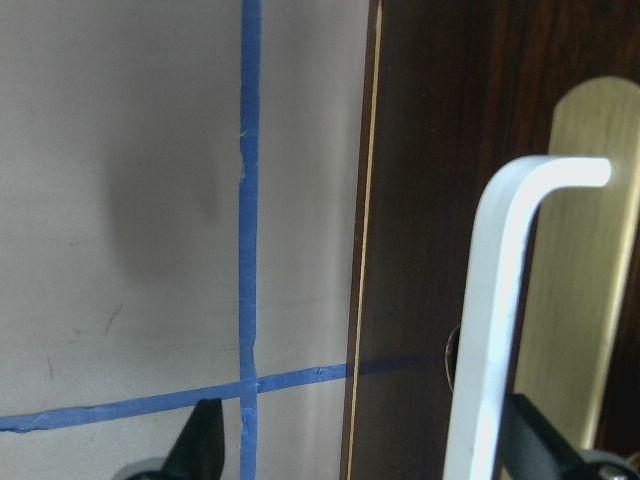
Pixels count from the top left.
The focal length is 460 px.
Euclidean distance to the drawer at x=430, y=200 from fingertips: 3.8 inches
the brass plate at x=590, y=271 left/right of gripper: right
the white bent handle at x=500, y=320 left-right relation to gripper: right
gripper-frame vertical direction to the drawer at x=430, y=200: up
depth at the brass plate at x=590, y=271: 4.9 inches
